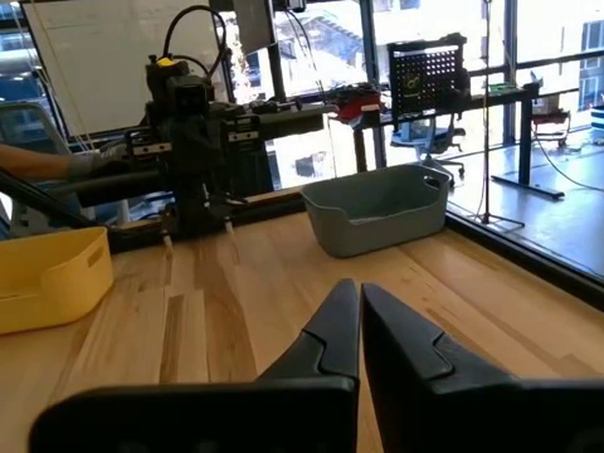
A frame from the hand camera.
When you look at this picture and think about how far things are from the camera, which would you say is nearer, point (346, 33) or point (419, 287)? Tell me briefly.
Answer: The nearer to the camera, of point (346, 33) and point (419, 287), is point (419, 287).
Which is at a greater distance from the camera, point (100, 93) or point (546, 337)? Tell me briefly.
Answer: Depth comparison of point (100, 93) and point (546, 337): the farther is point (100, 93).
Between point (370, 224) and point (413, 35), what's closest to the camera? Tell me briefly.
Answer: Looking at point (370, 224) and point (413, 35), what sits nearer the lens is point (370, 224).
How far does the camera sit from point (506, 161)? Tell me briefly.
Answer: Point (506, 161) appears at a camera distance of 3.63 m.
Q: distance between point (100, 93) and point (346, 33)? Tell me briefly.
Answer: A string stretched from point (100, 93) to point (346, 33) would measure 2.04 m.
